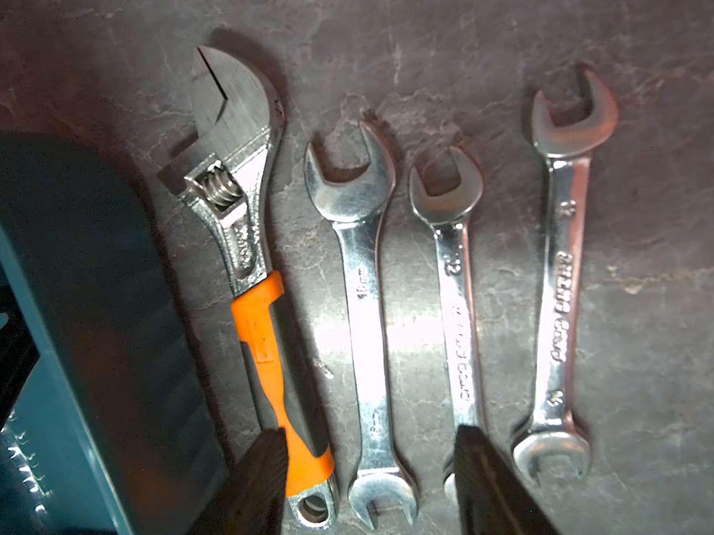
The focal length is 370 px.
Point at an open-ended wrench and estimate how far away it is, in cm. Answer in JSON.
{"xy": [352, 204], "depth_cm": 14.4}
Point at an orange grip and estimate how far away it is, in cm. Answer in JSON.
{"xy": [285, 393], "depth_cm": 16.0}
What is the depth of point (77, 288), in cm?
12.3
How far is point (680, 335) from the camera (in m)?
0.14
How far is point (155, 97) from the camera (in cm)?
15.4
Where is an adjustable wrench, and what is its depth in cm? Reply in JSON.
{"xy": [218, 174], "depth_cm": 14.4}
